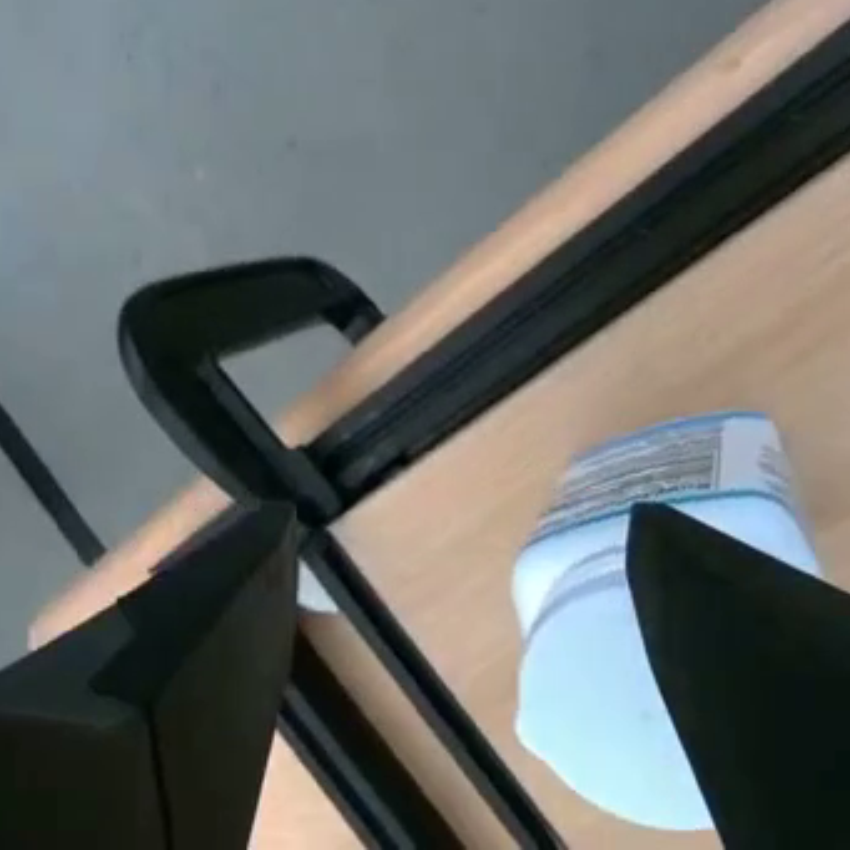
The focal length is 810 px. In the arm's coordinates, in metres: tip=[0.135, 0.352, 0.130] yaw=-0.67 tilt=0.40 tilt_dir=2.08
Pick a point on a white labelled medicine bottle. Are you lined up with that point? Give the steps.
White labelled medicine bottle: at (596, 676)
Going straight down, the gripper lands at: (563, 423)
Offset right in the picture ≈ 0.018 m
Offset up in the picture ≈ -0.018 m
Picture right, in the arm's axes = (cos(yaw), sin(yaw)) = (cos(-0.67), sin(-0.67)) = (0.784, -0.621)
Picture up, in the arm's axes = (-sin(yaw), cos(yaw)) = (0.621, 0.784)
Move = offset right × picture right + offset up × picture up = 0.018 × (0.784, -0.621) + (-0.018) × (0.621, 0.784) = (0.003, -0.025) m
Target = tip + move = (0.135, 0.352) + (0.003, -0.025) = (0.138, 0.327) m
Length of the move = √(0.003² + (-0.025)²) = 0.025 m
Lined up (within 0.02 m)? 0.025 ≥ 0.02, so no
